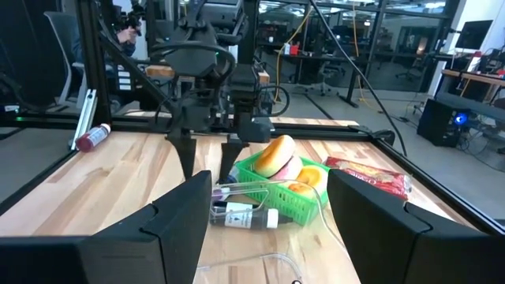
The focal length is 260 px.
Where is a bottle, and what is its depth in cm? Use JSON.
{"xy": [87, 142], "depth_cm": 53.9}
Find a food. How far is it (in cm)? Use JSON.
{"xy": [274, 158], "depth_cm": 41.5}
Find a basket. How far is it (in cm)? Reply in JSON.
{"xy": [295, 206], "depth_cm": 38.2}
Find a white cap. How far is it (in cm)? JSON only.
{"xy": [272, 222], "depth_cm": 36.4}
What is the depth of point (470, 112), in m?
2.857
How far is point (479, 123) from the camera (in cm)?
295.0
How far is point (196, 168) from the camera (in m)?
0.523
